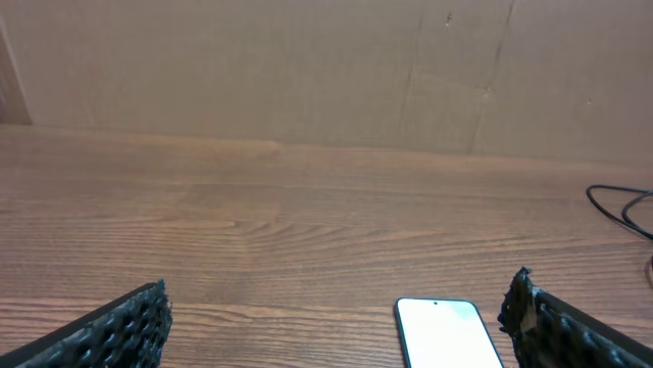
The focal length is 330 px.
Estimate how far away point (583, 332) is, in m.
0.070
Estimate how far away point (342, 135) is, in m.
0.618
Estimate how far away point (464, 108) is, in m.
0.600
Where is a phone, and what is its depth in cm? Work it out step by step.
Position in the image: (443, 331)
Endpoints: (400, 333), (488, 333)
Size in pixels = 488 - 400 = 88 px
Actual size ≈ 7.7 cm
Distance from the camera = focal length * actual size / size in pixels = 330 * 7.7 / 88 = 28.9 cm
